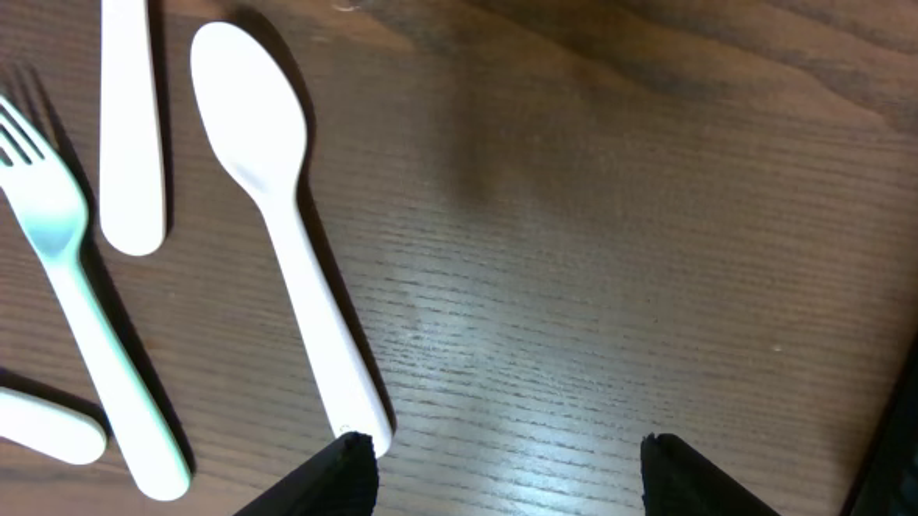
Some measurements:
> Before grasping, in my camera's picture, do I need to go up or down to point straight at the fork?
up
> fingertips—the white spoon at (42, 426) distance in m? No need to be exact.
0.21
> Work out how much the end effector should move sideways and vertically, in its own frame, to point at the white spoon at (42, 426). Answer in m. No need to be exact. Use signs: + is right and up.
(-0.18, -0.07)
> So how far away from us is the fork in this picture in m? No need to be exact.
0.17
